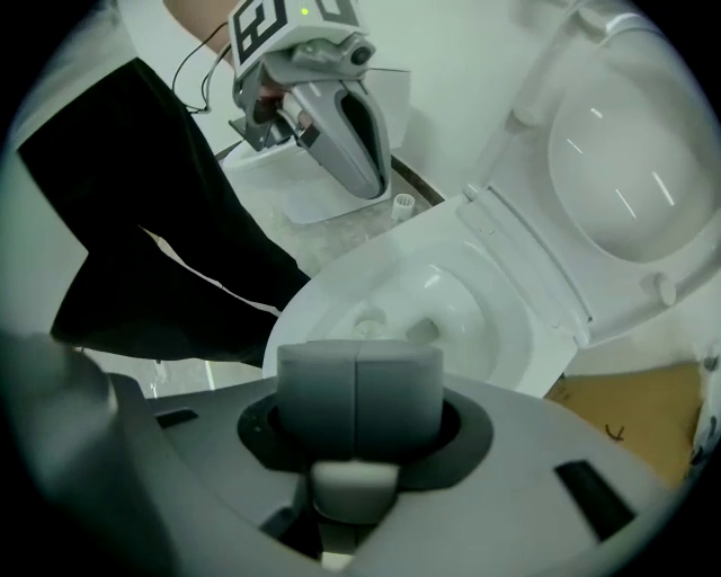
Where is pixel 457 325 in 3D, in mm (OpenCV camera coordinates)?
(236, 106, 392)

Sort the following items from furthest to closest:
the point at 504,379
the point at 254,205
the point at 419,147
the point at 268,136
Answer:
1. the point at 254,205
2. the point at 419,147
3. the point at 504,379
4. the point at 268,136

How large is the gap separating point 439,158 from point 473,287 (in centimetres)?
69.2

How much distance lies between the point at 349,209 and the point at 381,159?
0.789 metres

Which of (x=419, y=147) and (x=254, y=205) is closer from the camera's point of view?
(x=419, y=147)

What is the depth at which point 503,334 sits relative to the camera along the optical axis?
10.35 inches

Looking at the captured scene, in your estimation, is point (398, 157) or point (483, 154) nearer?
point (483, 154)

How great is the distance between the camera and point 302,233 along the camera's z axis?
85.0 centimetres

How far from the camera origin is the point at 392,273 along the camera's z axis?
0.279m

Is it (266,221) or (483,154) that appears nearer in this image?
(483,154)

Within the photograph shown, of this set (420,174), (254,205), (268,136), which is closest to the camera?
(268,136)

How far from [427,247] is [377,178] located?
176mm

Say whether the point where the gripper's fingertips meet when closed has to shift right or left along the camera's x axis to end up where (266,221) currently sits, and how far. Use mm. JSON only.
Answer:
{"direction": "left", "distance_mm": 567}

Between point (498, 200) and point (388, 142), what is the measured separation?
0.250m

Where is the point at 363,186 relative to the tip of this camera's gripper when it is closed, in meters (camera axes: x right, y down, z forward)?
(0.006, -0.132, 0.022)

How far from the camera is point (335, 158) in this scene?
0.111m

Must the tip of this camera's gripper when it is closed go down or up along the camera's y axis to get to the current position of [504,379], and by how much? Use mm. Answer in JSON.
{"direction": "down", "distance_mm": 102}

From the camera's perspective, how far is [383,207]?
2.889 feet

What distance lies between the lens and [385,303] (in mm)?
392

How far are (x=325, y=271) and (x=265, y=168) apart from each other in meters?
0.523

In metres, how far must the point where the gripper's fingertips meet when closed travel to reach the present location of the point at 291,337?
0.147

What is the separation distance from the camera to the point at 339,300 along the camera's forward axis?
24.6cm

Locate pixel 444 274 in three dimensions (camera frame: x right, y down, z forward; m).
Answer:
(0.183, -0.020, 0.368)

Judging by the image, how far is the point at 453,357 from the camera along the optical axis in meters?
0.366

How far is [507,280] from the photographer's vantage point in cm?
23.9

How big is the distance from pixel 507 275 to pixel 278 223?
1017 millimetres

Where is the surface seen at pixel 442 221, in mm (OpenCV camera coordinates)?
(140, -111, 281)
